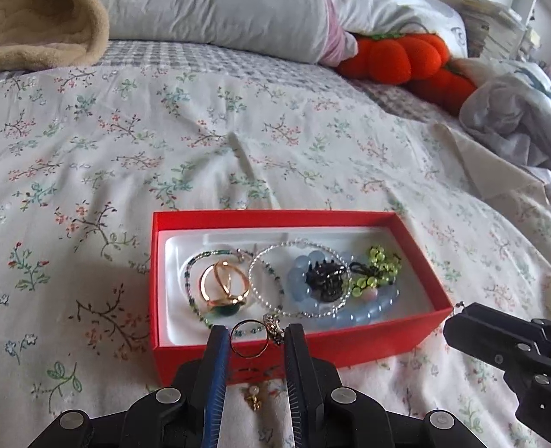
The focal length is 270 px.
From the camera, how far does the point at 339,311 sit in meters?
0.18

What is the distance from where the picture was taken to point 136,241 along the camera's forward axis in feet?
0.76

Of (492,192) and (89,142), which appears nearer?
(89,142)

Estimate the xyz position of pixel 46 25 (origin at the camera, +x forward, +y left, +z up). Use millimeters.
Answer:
(429, 458, 423)

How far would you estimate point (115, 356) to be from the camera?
0.535 feet

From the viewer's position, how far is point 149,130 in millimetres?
384

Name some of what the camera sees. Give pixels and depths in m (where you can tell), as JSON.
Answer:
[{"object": "clear beaded bracelet", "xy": [281, 302]}, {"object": "green stone", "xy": [226, 310], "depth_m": 0.165}, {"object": "pearl", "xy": [253, 397], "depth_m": 0.170}, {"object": "pale blue bead bracelet", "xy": [363, 315]}, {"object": "small sparkly charm", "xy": [250, 338]}, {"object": "flowered bedspread", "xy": [43, 198], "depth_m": 0.233}]

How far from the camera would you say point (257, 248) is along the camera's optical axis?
0.684 ft

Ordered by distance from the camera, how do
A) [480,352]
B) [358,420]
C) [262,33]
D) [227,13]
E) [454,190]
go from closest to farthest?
[358,420], [480,352], [454,190], [227,13], [262,33]

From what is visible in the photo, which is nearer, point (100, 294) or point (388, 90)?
point (100, 294)

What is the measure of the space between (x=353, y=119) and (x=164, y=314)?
0.45 m

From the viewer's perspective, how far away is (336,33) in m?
0.69

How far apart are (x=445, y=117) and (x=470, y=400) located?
2.355 ft

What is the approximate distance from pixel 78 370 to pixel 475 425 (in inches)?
10.94

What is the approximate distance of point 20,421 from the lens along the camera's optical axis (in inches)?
4.21

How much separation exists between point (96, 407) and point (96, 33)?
1.698 feet

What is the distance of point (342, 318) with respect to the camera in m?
0.18

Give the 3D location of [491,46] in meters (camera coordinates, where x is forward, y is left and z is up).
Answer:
(0.880, -0.839, 0.702)
